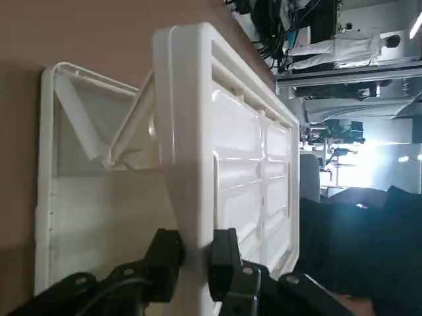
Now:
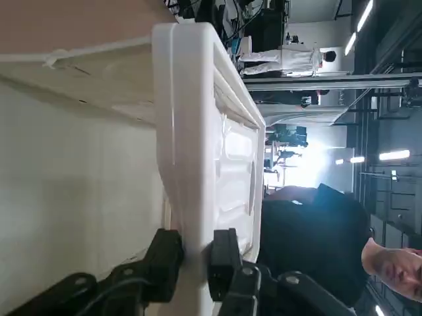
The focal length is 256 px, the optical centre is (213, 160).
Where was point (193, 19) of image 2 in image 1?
[249, 14]
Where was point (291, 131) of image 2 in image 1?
[344, 127]
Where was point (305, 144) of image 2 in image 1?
[362, 140]
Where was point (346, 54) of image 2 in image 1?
[411, 37]
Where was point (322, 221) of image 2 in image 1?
[394, 228]
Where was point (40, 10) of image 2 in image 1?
[115, 19]
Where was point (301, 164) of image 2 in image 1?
[356, 162]
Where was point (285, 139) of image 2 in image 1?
[338, 135]
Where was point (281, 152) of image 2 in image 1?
[335, 149]
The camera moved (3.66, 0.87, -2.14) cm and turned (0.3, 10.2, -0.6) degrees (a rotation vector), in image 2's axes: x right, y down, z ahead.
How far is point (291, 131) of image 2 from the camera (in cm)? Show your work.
Match in image 1: (344, 127)
Lens distortion: small
With the camera's turn undone = (344, 127) rotated by (-0.3, -10.2, 0.6) degrees = (291, 132)
Shift in y = 132 - 131 = 1 px, too small to triangulate
Depth by eye: about 627.2 cm
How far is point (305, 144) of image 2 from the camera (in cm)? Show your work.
Match in image 1: (362, 140)
Lens distortion: small
With the camera's turn undone = (362, 140) rotated by (-0.3, -10.2, 0.6) degrees = (306, 144)
Shift in x = 306 - 305 = 1 px, too small to triangulate
Depth by eye: about 614.3 cm
